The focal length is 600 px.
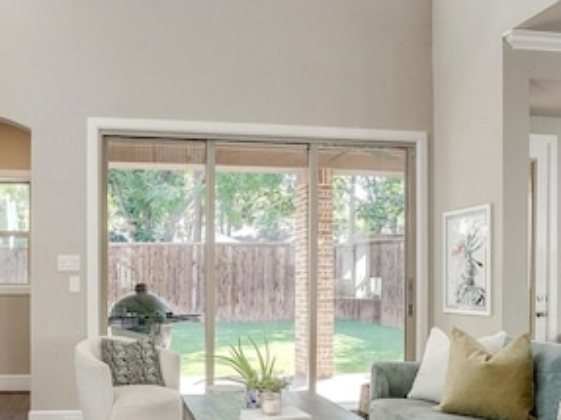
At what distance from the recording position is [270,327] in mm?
5113

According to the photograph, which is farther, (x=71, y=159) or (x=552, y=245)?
(x=552, y=245)

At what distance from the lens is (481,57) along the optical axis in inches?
191

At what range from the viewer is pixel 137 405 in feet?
11.2

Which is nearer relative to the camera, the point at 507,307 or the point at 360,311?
the point at 507,307

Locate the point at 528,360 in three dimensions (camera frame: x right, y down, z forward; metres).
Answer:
(1.27, 0.80, 3.29)

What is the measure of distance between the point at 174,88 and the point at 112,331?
6.66 feet

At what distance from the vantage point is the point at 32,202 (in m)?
4.42

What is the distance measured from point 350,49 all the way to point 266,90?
2.72ft

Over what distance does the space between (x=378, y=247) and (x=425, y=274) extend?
460mm

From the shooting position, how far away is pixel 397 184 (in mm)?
5568

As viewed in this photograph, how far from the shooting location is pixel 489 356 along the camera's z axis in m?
3.36

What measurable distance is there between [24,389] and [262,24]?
162 inches

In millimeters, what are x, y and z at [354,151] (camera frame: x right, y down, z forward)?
(607, -490, 5472)

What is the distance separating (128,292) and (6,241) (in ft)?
6.14

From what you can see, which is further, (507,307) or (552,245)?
(552,245)

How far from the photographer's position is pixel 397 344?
17.8ft

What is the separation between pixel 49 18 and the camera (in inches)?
183

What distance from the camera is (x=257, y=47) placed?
5.16 meters

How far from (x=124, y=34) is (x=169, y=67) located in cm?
44

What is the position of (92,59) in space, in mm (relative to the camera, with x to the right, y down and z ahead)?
(-1506, -1190, 4709)
